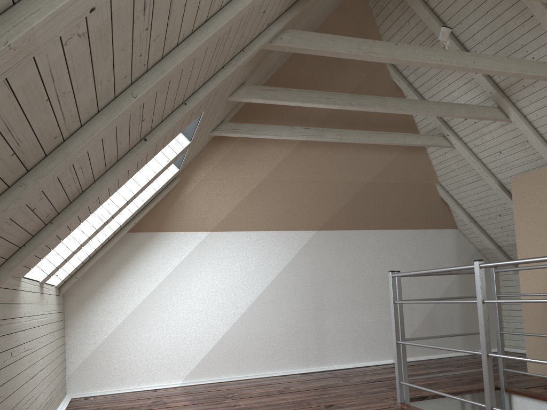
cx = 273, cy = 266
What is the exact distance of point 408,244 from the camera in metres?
4.69

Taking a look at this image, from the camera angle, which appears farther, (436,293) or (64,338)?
(436,293)

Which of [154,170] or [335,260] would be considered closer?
[154,170]

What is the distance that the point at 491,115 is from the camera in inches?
131

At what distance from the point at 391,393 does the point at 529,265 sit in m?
1.52

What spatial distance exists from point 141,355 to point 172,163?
65.9 inches

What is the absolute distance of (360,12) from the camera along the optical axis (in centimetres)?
346

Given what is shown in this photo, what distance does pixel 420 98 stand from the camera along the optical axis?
12.4 feet

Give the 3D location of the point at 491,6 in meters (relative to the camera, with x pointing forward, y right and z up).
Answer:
(2.87, 1.33, 1.58)

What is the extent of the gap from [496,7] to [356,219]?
6.71 feet

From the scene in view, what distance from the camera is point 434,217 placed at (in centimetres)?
471

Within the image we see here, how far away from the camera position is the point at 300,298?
429 centimetres

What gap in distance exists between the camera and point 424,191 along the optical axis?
177 inches

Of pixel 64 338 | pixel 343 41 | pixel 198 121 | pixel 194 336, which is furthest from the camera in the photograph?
pixel 194 336

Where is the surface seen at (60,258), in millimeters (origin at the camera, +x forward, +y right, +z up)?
(2676, -1213, 42)

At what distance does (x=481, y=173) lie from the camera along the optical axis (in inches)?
156

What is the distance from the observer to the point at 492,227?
450cm

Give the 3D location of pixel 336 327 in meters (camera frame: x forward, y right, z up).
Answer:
(4.38, 0.59, -0.57)

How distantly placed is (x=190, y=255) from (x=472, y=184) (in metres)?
2.59

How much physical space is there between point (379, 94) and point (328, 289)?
1.75m

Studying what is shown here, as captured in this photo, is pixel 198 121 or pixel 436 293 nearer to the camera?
pixel 198 121

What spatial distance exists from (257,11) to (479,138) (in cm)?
261

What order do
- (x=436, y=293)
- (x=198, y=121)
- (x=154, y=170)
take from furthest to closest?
(x=436, y=293) > (x=154, y=170) > (x=198, y=121)
